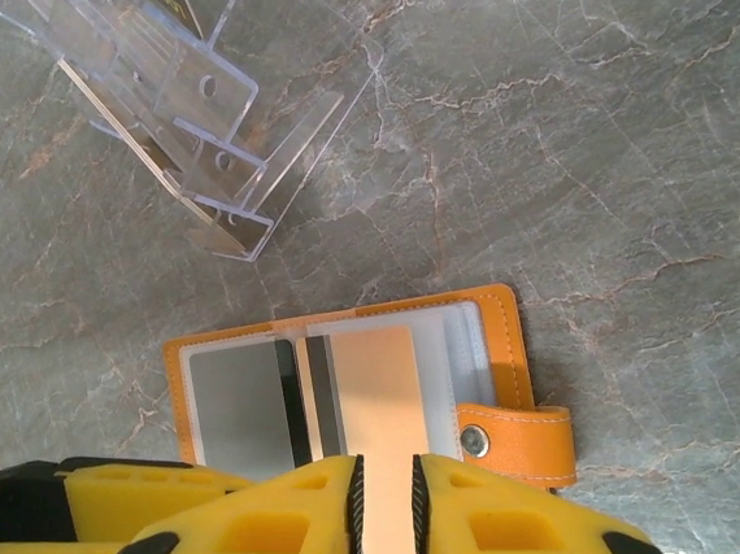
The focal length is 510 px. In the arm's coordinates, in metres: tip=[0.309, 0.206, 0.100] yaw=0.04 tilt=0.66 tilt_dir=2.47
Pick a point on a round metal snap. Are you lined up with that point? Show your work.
Round metal snap: at (475, 443)
Where the gripper would land, going straight down: (512, 389)
Error right in the picture ≈ -0.008 m
Error up in the picture ≈ -0.015 m
Picture right, in the arm's axes = (cos(yaw), sin(yaw)) = (cos(0.04), sin(0.04)) = (0.999, 0.040)
Picture up, in the arm's axes = (-sin(yaw), cos(yaw)) = (-0.040, 0.999)
Move = error right × picture right + error up × picture up = -0.008 × (0.999, 0.040) + (-0.015) × (-0.040, 0.999) = (-0.007, -0.015) m
Target = tip + move = (0.309, 0.206) + (-0.007, -0.015) = (0.302, 0.191) m
Length of the move = √((-0.007)² + (-0.015)²) = 0.017 m
Lined up (within 0.02 m)? 0.017 < 0.02, so yes
